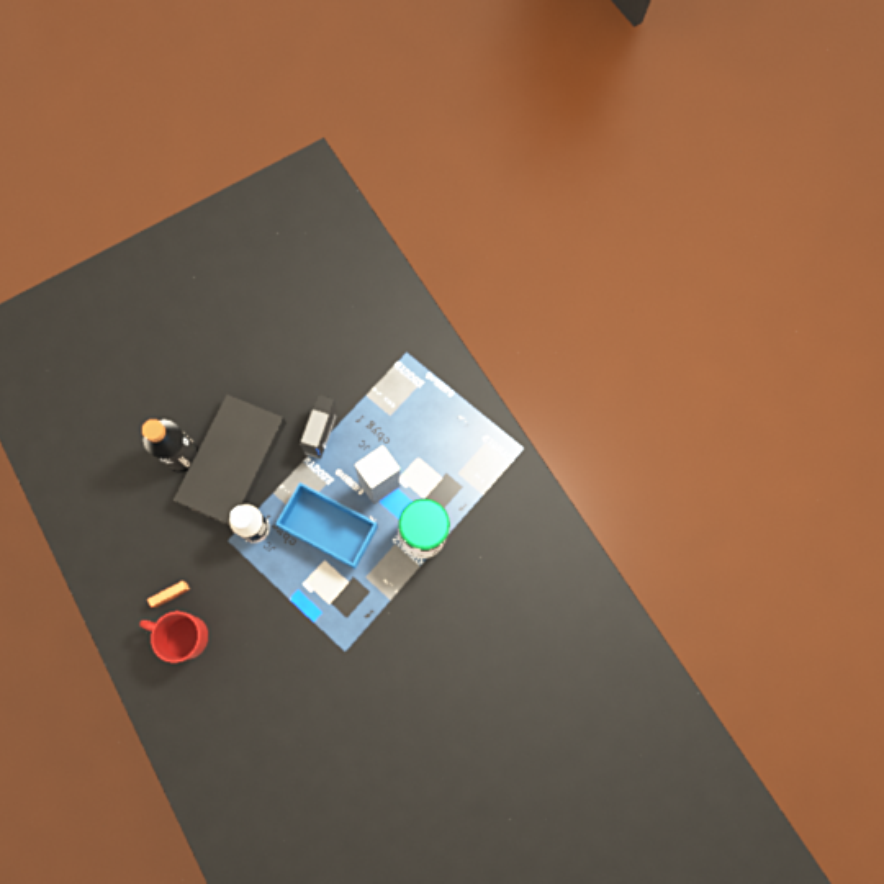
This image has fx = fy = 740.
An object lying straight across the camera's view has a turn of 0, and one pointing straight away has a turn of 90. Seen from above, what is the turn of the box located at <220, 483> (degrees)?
About 68 deg
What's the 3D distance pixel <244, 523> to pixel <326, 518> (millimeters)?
About 151 millimeters
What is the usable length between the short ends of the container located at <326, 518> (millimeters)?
About 130 millimeters
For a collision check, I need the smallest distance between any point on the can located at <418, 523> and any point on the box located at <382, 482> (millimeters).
About 46 millimeters
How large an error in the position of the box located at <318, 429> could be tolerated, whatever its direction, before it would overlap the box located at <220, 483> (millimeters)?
About 48 millimeters
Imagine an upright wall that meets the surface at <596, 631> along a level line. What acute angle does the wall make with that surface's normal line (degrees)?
About 0 deg
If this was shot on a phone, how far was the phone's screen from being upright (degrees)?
About 74 deg
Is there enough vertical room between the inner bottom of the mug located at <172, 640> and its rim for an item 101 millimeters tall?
No
